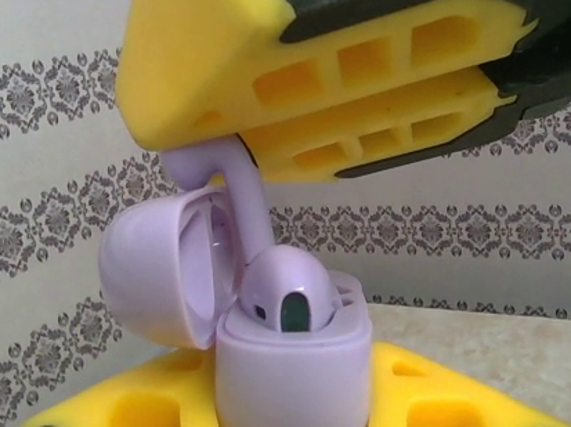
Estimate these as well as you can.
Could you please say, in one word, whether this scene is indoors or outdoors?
Indoors
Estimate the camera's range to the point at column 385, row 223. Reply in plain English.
Somewhere near 73.7 centimeters.
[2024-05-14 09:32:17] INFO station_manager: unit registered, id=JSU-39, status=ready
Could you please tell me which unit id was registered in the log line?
The registered unit id is JSU-39.
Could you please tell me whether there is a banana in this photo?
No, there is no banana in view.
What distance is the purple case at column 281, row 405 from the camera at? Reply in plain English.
About 6.9 centimeters.
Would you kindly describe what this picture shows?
Yellow gripper parts surround a light purple earbud case with its lid open and earbuds at its opening, in front of a wall with patterned bands.
